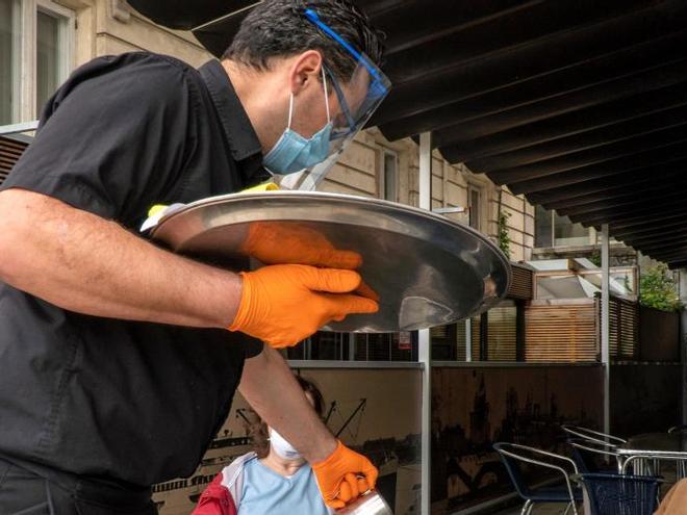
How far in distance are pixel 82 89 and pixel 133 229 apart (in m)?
0.22

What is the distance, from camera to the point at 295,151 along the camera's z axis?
171 cm

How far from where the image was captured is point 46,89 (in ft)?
36.3

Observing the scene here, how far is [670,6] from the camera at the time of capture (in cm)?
550

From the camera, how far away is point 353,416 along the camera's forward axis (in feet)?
20.2

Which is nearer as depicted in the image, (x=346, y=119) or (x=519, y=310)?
(x=346, y=119)

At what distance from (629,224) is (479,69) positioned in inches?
283

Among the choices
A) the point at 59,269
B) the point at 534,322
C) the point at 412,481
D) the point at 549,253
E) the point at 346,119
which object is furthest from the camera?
the point at 549,253

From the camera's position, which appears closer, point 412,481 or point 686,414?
point 412,481

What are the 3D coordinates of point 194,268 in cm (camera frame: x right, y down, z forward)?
(-21, 2, 127)

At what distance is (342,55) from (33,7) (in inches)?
411

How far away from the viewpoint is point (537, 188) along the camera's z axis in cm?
931

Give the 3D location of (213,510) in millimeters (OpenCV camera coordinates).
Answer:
(-569, 1110, 3915)

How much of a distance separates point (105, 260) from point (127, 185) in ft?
0.50

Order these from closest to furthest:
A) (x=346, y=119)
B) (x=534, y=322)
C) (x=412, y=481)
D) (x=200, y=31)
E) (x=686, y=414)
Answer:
(x=346, y=119) < (x=200, y=31) < (x=412, y=481) < (x=534, y=322) < (x=686, y=414)

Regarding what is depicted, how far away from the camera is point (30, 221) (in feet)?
3.84

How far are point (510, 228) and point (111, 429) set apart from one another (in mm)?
23223

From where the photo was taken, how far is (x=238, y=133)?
1.49 metres

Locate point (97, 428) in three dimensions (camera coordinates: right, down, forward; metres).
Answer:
(-0.36, 0.25, 1.29)

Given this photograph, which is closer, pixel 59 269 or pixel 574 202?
pixel 59 269

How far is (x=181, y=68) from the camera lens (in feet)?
4.65

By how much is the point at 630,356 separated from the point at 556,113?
7678 millimetres

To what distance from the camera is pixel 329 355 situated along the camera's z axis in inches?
401
